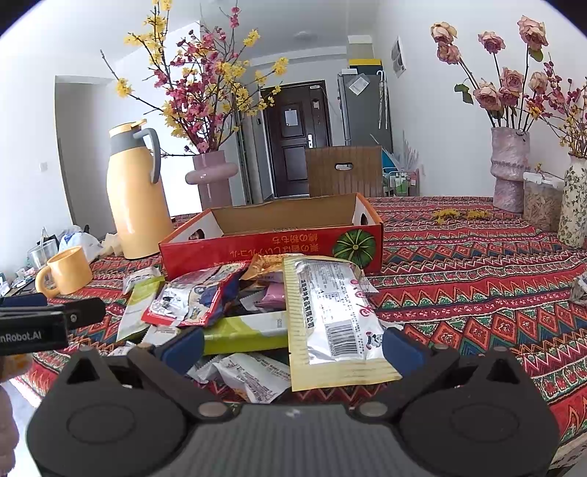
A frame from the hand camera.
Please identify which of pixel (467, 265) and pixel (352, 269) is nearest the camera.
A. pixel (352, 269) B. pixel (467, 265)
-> A
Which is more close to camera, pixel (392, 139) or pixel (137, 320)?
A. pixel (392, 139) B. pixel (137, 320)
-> B
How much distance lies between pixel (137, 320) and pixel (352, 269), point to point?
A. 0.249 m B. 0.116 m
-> A
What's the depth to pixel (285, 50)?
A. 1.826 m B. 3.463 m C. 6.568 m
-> B
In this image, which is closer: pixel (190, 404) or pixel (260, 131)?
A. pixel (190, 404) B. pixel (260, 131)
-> A
